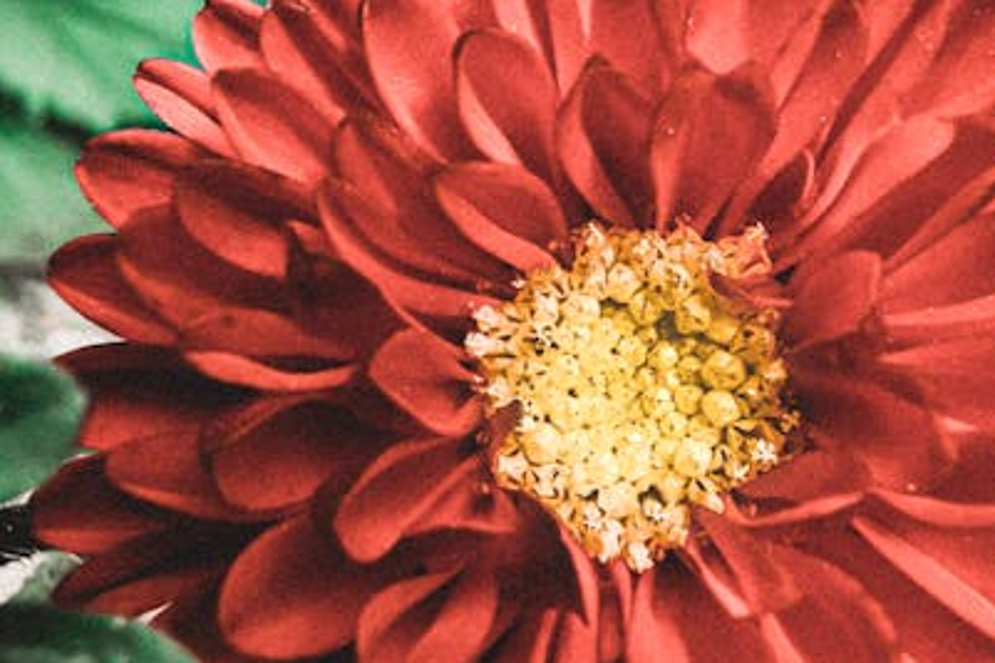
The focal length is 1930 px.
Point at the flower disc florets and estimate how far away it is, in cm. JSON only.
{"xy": [633, 386], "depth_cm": 12.1}
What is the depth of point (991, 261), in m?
0.106
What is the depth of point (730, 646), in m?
0.105
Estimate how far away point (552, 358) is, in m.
0.118
